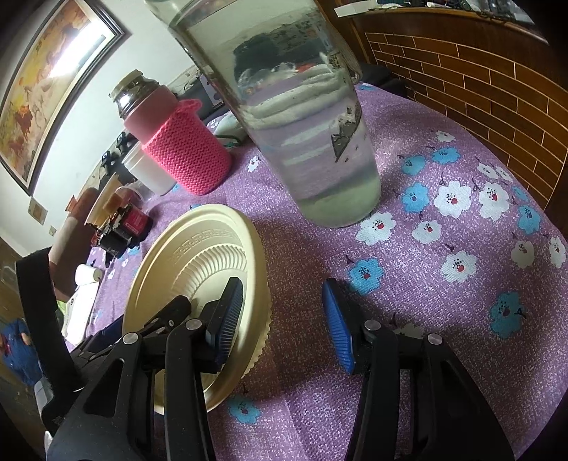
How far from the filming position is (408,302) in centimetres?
9.7

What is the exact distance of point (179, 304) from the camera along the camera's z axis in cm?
15.5

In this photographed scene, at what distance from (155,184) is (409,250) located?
0.39 m

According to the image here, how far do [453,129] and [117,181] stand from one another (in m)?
0.59

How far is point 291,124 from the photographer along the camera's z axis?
86 millimetres

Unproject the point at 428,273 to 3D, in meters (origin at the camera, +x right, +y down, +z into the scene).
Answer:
(0.081, 0.023, 0.098)

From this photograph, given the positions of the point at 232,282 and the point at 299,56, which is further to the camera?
the point at 232,282

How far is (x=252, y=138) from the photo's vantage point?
103mm

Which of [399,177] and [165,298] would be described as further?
[165,298]

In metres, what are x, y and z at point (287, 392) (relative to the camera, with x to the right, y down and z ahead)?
(0.004, 0.091, 0.099)

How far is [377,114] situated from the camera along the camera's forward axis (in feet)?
0.56

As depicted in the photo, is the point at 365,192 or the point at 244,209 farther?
the point at 244,209

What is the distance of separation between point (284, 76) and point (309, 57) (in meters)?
0.01

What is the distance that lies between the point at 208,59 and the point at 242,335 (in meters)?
0.11

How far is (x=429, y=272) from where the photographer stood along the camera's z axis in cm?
9.8

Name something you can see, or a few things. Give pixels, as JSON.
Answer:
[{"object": "framed painting", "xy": [53, 89]}, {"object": "white wall", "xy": [92, 121]}]

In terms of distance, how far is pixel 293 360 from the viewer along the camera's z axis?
110mm

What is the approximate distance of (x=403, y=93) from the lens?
716 millimetres
